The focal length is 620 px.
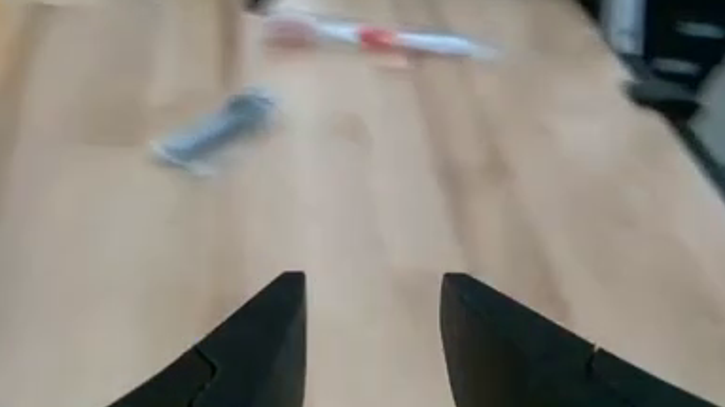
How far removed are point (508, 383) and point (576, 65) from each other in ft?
1.602

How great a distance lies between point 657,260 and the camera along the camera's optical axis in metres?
0.371

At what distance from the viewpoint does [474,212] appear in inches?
14.49

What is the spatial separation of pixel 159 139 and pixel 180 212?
6.1cm

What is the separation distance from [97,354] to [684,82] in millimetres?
676

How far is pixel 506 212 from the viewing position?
0.374 m

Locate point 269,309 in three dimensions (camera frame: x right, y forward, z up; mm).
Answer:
(-14, 89, -15)

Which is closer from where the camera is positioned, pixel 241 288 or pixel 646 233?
pixel 241 288

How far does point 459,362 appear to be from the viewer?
0.317 ft

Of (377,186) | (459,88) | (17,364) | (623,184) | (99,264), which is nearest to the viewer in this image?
(17,364)

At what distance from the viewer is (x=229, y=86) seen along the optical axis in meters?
0.406

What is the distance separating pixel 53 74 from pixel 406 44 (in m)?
0.255

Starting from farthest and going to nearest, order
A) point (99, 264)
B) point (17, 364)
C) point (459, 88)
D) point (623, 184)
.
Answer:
point (459, 88) → point (623, 184) → point (99, 264) → point (17, 364)

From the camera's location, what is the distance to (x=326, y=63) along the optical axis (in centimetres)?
44.6

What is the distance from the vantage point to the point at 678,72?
0.693 meters

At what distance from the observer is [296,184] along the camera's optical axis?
0.354m

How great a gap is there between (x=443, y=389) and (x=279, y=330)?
0.217 meters

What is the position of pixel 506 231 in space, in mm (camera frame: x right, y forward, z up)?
(83, 363, -16)

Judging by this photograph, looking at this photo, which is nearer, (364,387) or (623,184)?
(364,387)

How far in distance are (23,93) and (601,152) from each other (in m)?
0.383

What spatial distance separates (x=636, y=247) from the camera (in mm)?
377

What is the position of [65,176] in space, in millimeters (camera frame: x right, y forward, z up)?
(-162, 323, 14)
